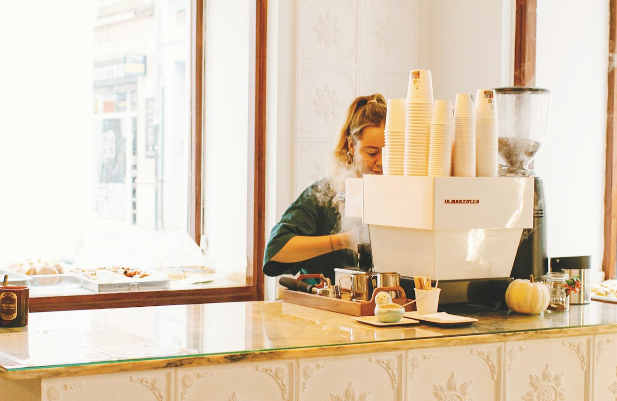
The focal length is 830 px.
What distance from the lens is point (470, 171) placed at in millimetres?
2756

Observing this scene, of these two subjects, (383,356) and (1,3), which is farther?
(1,3)

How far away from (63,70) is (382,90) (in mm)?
1802

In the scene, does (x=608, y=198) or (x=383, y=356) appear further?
(x=608, y=198)

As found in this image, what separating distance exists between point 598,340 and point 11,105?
128 inches

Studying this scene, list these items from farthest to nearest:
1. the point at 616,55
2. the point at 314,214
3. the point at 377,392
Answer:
the point at 616,55 > the point at 314,214 > the point at 377,392

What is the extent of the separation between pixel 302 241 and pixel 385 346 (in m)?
1.11

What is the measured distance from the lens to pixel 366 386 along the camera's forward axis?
7.63 feet

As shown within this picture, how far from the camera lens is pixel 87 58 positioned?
15.4 feet

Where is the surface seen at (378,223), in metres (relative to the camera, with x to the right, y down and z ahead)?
(0.24, 0.08, 2.87)

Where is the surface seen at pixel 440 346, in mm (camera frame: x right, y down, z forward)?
(381, 421, 2415)

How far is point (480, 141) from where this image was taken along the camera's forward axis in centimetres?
281

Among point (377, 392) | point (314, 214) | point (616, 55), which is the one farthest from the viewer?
point (616, 55)

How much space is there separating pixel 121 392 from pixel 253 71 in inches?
108

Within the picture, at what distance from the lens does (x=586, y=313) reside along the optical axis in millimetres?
2863

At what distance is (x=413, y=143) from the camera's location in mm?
2742

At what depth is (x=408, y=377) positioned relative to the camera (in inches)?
93.4

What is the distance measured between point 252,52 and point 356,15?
63 centimetres

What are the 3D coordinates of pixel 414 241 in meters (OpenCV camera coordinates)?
(0.35, 0.14, 2.79)

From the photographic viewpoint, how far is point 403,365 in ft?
7.76

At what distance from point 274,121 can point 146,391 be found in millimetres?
2575

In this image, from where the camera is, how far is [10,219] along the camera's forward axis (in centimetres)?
449

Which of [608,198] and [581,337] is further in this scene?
[608,198]
